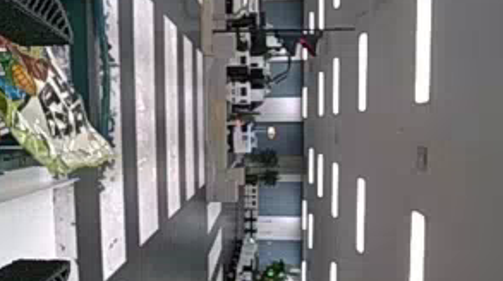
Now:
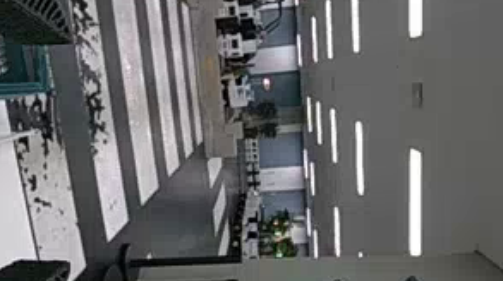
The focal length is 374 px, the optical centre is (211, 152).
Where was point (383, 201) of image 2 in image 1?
[383, 261]
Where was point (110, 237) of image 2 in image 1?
[107, 277]
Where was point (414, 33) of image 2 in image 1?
[420, 99]
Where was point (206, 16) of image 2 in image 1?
[219, 63]
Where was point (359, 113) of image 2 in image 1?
[362, 171]
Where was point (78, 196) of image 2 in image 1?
[80, 232]
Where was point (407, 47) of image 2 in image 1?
[413, 111]
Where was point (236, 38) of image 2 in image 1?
[244, 86]
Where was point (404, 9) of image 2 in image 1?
[411, 75]
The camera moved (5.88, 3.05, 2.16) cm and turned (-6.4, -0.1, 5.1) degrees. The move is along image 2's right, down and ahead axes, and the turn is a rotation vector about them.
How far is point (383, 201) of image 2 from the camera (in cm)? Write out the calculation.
Match in image 1: (383, 261)
Lens distortion: small
Without the rotation = (383, 261) rotated by (6.4, 0.1, -5.1) degrees = (387, 202)
Shift in x = 387 - 383 = 4 px, too small to triangulate
Depth by eye ≈ 514.1 cm
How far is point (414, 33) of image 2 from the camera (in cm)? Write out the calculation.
Match in image 1: (420, 99)
Lens distortion: small
Without the rotation = (420, 99) rotated by (6.4, 0.1, -5.1) degrees = (419, 36)
Shift in x = 419 - 414 = 5 px, too small to triangulate
Depth by eye ≈ 368.7 cm
